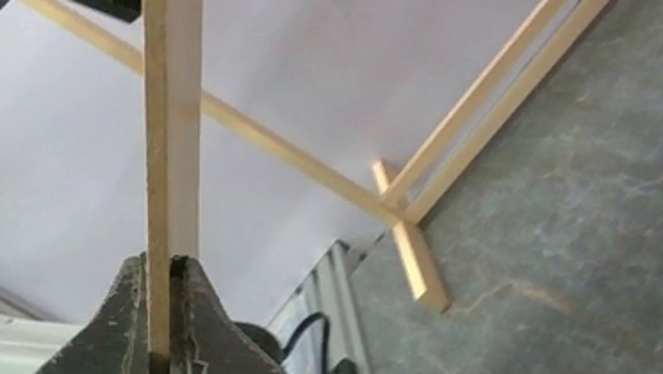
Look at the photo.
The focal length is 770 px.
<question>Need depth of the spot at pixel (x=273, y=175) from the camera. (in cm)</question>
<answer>86.6 centimetres</answer>
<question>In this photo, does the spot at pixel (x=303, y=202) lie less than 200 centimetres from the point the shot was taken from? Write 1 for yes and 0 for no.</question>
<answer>1</answer>
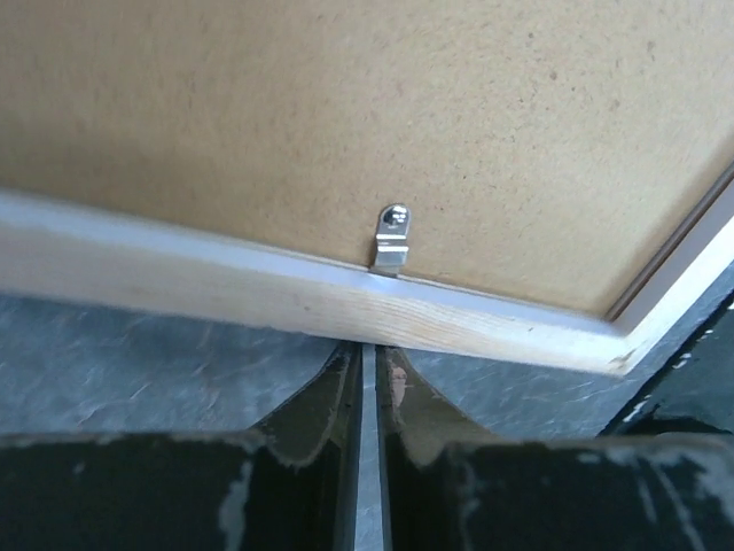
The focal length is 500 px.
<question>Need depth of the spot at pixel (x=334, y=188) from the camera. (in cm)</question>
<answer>11.9 centimetres</answer>
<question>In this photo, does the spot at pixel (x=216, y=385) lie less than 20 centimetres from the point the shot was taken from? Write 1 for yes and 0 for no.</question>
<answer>1</answer>
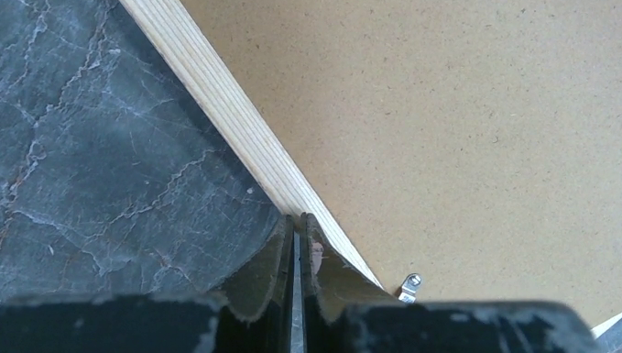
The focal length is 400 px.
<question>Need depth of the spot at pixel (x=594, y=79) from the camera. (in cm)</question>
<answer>17.3 centimetres</answer>
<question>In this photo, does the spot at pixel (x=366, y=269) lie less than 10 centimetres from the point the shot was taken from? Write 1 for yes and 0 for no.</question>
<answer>0</answer>
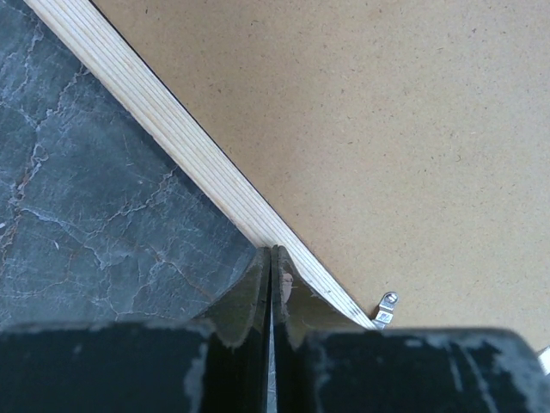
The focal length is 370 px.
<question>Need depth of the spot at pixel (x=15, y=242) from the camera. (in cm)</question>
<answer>15.1 centimetres</answer>
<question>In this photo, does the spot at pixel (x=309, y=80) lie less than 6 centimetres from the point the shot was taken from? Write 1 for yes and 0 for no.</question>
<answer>0</answer>
